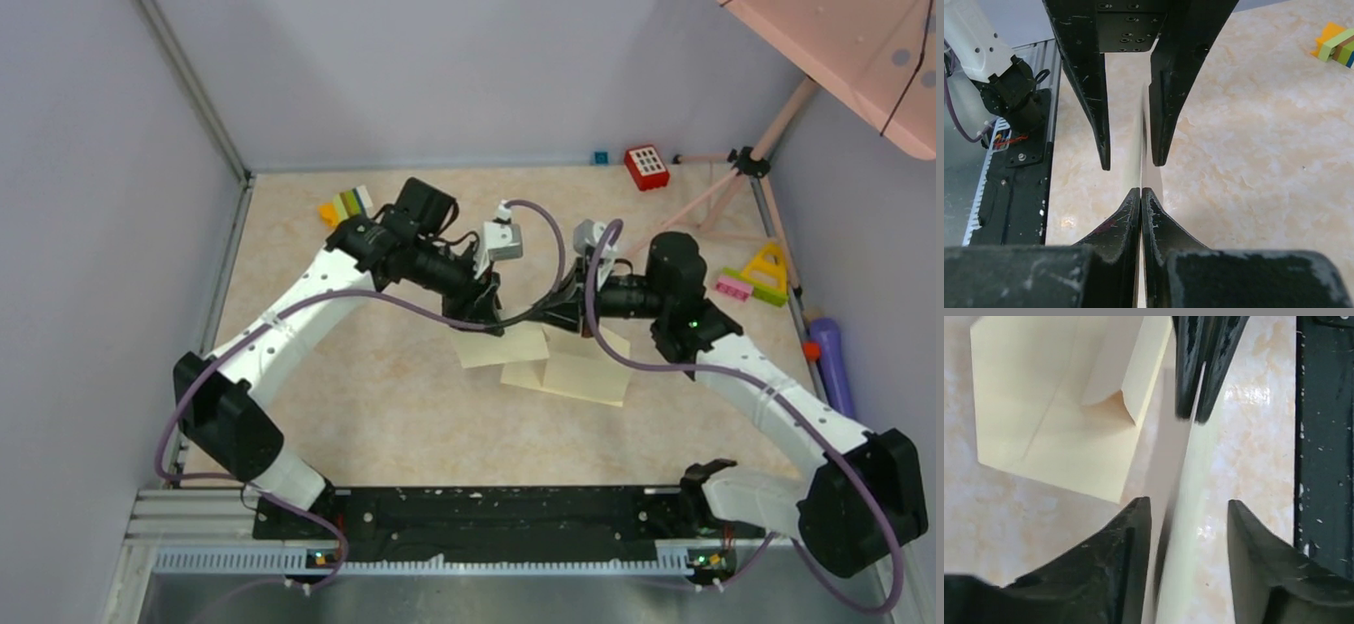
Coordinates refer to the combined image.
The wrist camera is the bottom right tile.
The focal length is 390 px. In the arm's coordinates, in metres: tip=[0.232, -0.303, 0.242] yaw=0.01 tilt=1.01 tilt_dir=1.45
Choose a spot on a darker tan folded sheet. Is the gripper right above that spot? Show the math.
Darker tan folded sheet: at (1041, 387)
Spot straight below the gripper: (1137, 509)
Error right in the image ≈ -0.091 m
Error up in the image ≈ 0.111 m
Image right, in the arm's axes = (cos(yaw), sin(yaw)) = (cos(0.01), sin(0.01)) = (1.000, 0.010)
Image up, in the arm's axes = (-sin(yaw), cos(yaw)) = (-0.010, 1.000)
Move = error right · image right + error up · image up = -0.091 · (1.000, 0.010) + 0.111 · (-0.010, 1.000) = (-0.092, 0.110) m
Goal = tip + move = (0.232, -0.303) + (-0.092, 0.110) = (0.140, -0.193) m
Length of the move = √((-0.092)² + 0.110²) = 0.143 m
Lined up (within 0.02 m)? 0.143 ≥ 0.02, so no
